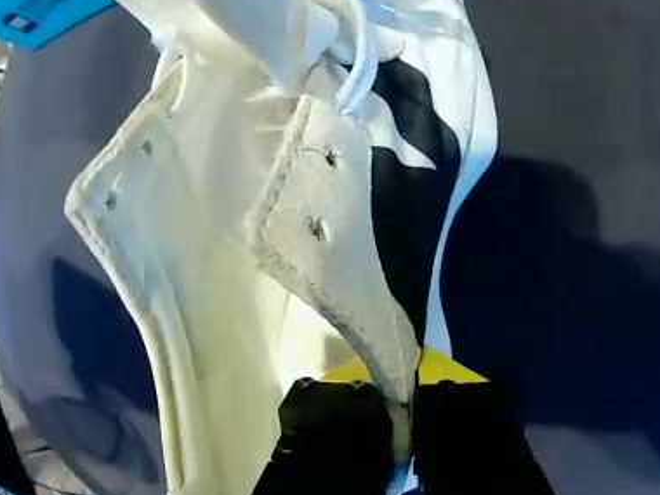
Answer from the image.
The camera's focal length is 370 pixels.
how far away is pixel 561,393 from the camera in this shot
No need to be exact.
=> approx. 0.15 meters
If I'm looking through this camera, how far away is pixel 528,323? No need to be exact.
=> approx. 0.16 meters
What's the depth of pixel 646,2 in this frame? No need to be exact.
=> approx. 0.11 meters
